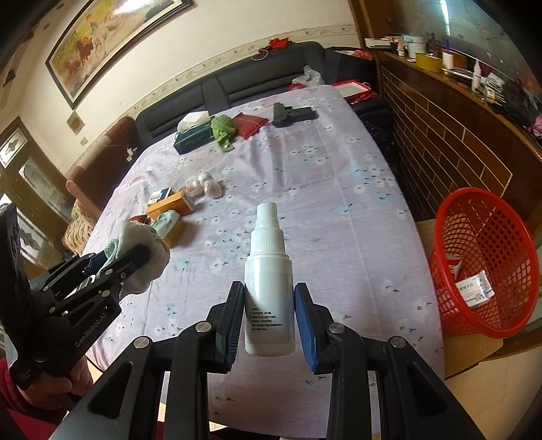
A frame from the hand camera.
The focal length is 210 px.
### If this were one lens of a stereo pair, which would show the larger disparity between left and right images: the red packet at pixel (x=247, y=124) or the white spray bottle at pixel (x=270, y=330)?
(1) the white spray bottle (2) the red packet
1

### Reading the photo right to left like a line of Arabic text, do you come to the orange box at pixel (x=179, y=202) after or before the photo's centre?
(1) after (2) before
1

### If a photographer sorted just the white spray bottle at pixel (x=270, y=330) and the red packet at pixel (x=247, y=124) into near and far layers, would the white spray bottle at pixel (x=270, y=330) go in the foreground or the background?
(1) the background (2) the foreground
2

